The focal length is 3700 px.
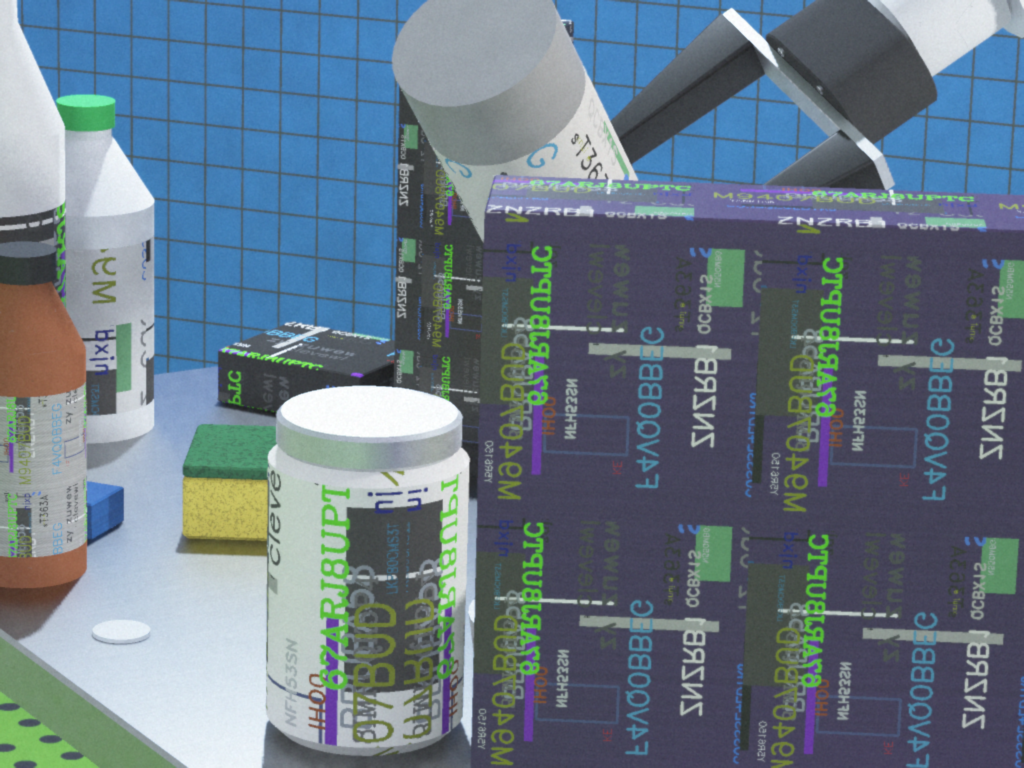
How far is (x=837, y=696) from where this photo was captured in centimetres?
129.4

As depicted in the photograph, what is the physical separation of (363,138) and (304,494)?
3.018 meters

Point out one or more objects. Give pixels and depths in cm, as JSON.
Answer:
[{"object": "coin", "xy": [121, 631], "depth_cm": 164.1}]

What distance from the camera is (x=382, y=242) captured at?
450.6 cm

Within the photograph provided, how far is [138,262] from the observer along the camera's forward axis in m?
1.908

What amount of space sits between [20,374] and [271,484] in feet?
0.700

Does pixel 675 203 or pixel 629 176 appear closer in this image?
pixel 675 203

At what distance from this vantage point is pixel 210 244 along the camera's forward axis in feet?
15.065

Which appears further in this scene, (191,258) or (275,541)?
(191,258)

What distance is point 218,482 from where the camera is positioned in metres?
1.765

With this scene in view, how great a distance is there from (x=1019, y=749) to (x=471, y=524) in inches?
21.69

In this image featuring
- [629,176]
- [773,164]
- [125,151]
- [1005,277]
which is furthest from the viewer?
[125,151]

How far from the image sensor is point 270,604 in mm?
1518

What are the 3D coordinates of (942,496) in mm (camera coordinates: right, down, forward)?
(148, 39, 1272)

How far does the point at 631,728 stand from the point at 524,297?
0.161 meters

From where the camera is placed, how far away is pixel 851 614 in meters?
1.286

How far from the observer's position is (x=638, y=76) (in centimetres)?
433.3

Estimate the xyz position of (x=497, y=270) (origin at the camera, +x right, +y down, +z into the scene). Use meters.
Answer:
(-0.005, -0.039, 1.259)
